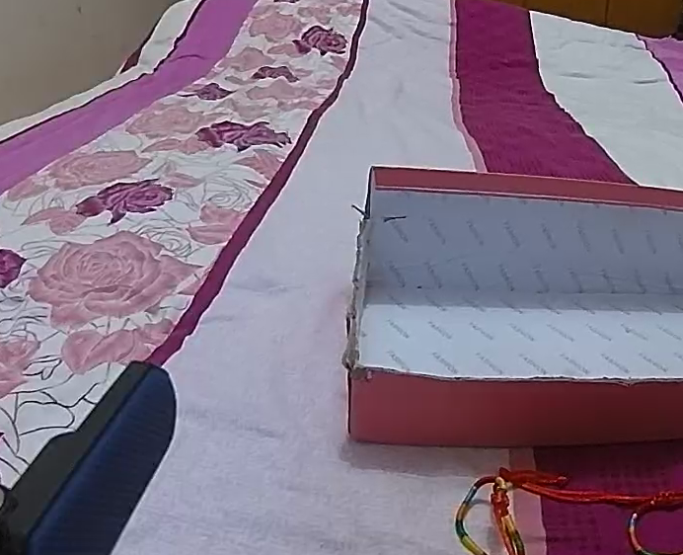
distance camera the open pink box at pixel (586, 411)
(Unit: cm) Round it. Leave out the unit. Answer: 27
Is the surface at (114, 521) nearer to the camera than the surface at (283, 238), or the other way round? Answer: surface at (114, 521)
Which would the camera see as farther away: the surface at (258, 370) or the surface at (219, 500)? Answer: surface at (258, 370)
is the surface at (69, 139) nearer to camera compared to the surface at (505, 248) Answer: no
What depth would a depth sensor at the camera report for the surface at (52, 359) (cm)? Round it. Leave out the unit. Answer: 34
